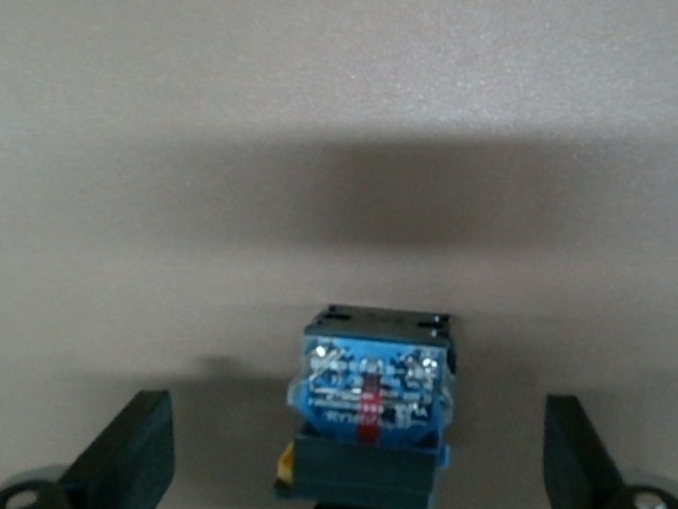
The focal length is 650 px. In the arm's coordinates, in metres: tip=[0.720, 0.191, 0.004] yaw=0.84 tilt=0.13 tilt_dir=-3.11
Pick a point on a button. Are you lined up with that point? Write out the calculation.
Button: pixel (369, 402)
Going straight down, the gripper lands at: (365, 412)
Gap right in the picture ≈ 0.005 m
Gap up in the picture ≈ 0.010 m
Picture right, in the arm's axes = (cos(yaw), sin(yaw)) = (cos(0.84), sin(0.84)) = (0.667, 0.745)
Picture up, in the arm's axes = (-sin(yaw), cos(yaw)) = (-0.745, 0.667)
Move = gap right * picture right + gap up * picture up = 0.005 * (0.667, 0.745) + 0.010 * (-0.745, 0.667) = (-0.004, 0.010) m
New position = tip + move = (0.720, 0.191) + (-0.004, 0.010) = (0.716, 0.201) m
Length of the move = sqrt((-0.004)^2 + 0.010^2) = 0.011 m
Lined up (within 0.02 m)? 0.011 < 0.02, so yes
